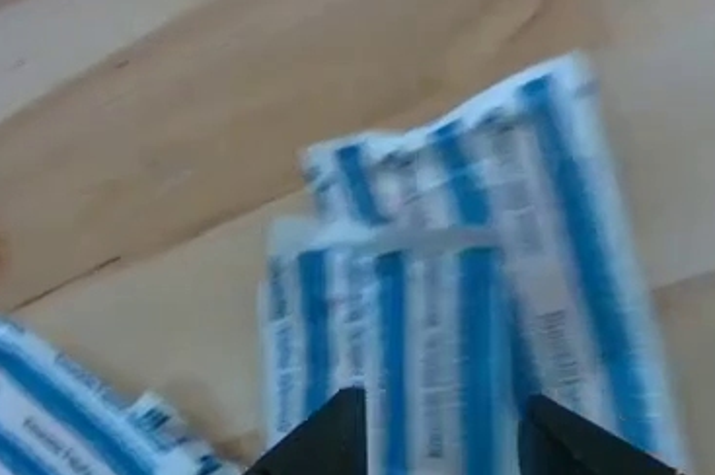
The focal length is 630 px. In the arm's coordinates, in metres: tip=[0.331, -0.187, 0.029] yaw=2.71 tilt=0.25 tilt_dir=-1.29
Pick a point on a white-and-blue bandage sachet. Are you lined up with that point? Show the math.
White-and-blue bandage sachet: at (41, 462)
Going straight down, the gripper lands at: (451, 411)
Gap right in the image: about -0.097 m
Gap up in the image: about -0.023 m
Image right, in the arm's axes = (cos(yaw), sin(yaw)) = (cos(2.71), sin(2.71)) = (-0.908, 0.418)
Image up, in the arm's axes = (-sin(yaw), cos(yaw)) = (-0.418, -0.908)
Move = gap right * image right + gap up * image up = -0.097 * (-0.908, 0.418) + (-0.023) * (-0.418, -0.908) = (0.098, -0.020) m
Goal = tip + move = (0.331, -0.187) + (0.098, -0.020) = (0.429, -0.207) m
Distance to move = sqrt(0.098^2 + (-0.020)^2) = 0.100 m
Lined up (within 0.02 m)? 0.100 >= 0.02, so no
